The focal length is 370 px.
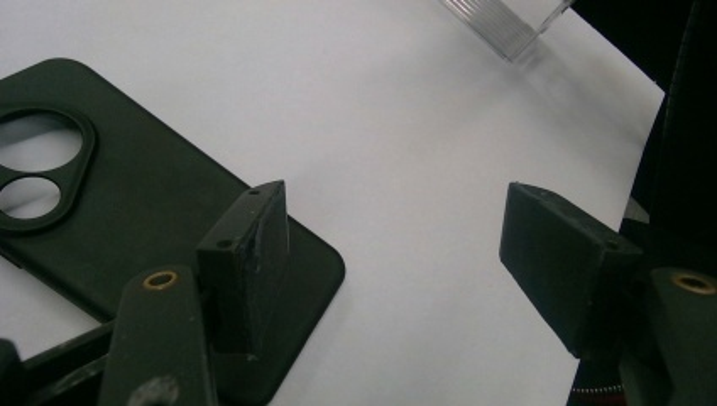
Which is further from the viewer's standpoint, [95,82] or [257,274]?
[95,82]

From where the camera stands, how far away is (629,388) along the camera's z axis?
0.216 feet

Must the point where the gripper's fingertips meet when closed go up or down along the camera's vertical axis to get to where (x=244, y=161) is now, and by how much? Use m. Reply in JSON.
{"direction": "up", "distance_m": 0.023}

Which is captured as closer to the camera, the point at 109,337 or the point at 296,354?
the point at 109,337

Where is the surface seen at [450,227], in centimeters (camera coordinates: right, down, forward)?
(5.6, 1.5, 22.4)

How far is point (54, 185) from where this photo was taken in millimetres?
146

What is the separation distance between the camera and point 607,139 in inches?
13.94

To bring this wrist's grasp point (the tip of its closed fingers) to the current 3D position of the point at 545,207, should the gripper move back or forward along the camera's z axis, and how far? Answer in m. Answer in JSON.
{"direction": "back", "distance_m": 0.023}

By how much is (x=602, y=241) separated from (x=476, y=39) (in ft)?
1.047

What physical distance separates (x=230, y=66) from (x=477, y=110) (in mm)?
186

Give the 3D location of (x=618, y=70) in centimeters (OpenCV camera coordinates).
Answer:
(31.5, -16.1, 44.1)

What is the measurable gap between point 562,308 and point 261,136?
166 millimetres

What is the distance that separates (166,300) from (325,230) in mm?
125

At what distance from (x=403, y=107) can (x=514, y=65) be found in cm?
16.2

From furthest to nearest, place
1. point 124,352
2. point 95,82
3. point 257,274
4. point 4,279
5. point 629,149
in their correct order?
point 629,149 → point 95,82 → point 4,279 → point 257,274 → point 124,352

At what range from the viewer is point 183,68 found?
0.658 ft

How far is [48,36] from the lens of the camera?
177 mm

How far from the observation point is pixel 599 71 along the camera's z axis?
0.419m

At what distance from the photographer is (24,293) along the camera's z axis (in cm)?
12.9

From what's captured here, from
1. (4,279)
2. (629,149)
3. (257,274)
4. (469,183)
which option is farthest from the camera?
(629,149)

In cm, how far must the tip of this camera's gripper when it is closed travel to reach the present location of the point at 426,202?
11.8

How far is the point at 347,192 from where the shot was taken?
206mm

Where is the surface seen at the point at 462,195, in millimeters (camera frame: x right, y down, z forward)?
(68, -5, 241)

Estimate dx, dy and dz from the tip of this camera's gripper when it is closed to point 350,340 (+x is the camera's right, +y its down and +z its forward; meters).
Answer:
(-0.013, 0.061, 0.056)

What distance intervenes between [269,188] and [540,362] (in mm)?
187

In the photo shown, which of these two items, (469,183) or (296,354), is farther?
(469,183)

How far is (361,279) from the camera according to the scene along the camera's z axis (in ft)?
0.604
